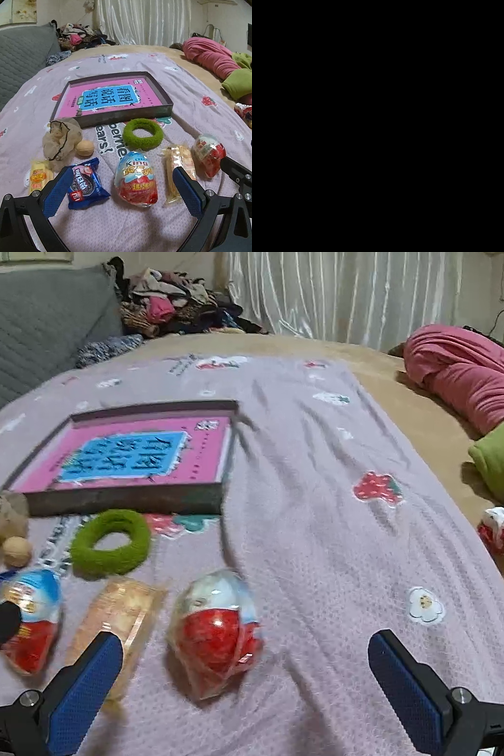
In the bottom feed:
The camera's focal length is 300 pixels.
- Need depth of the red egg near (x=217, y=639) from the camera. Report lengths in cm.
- about 14.5 cm
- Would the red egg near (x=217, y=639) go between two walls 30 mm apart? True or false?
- false
